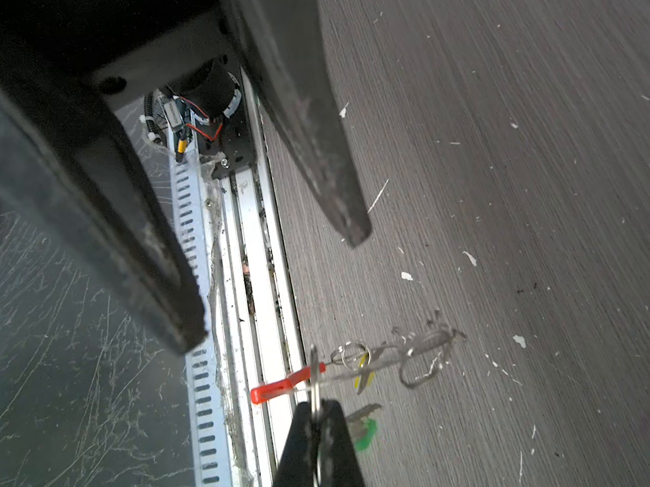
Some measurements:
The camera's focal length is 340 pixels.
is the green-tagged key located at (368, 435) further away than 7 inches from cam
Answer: yes
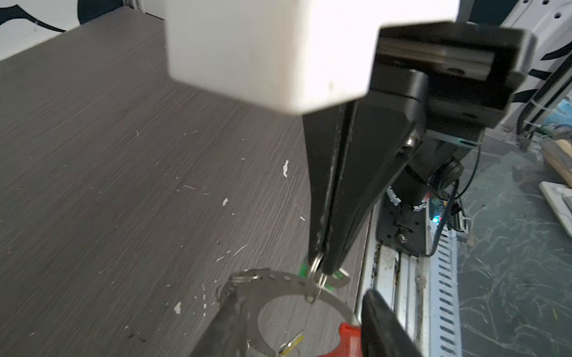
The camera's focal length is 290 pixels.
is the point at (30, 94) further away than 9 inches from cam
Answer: yes
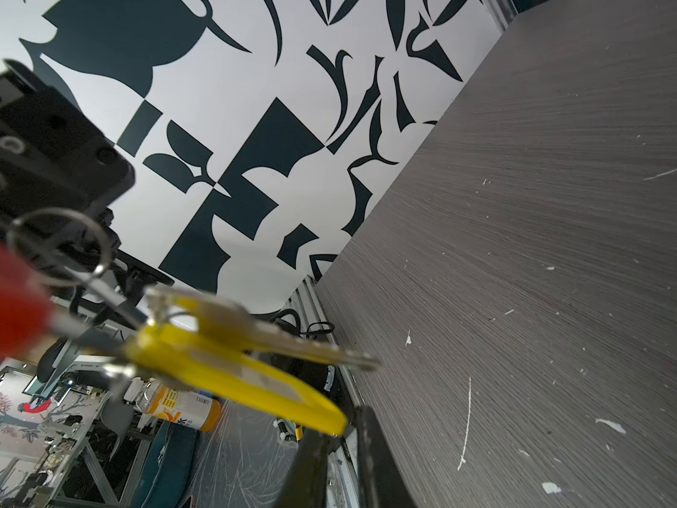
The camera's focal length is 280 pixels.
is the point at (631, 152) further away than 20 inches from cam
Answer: no
